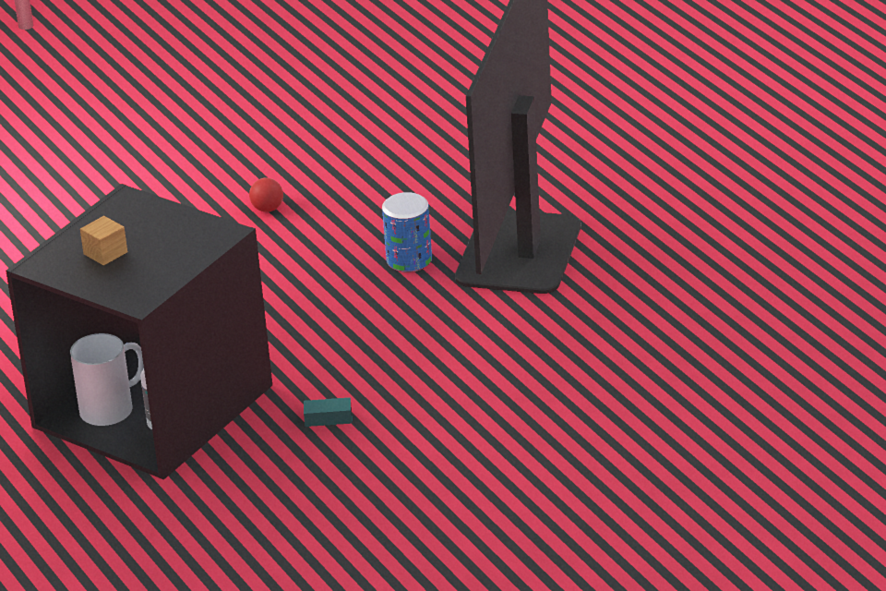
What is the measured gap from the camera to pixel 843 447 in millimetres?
4363

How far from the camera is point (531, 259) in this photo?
4794 millimetres

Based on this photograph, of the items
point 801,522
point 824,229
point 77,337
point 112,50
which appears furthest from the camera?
point 112,50

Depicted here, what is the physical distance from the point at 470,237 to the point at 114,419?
27.87 inches

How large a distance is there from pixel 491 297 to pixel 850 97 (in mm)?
840

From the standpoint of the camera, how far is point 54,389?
451.9 cm

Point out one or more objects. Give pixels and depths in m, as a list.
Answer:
- can (407,232): 4.751 m
- monitor (510,162): 4.686 m

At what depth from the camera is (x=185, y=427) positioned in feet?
14.42

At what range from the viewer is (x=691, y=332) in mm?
4620

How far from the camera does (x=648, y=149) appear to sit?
5.07 m

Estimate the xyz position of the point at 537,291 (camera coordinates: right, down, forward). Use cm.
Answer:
(14.9, -0.7, 472.6)

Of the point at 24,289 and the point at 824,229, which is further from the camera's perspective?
the point at 824,229

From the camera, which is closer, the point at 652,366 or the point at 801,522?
the point at 801,522

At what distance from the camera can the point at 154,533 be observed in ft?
14.07

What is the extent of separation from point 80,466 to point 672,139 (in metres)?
1.25

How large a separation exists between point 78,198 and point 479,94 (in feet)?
3.00

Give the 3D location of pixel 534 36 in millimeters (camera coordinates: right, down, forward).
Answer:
(147, -413, 4775)

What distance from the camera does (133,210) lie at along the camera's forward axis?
14.649 ft
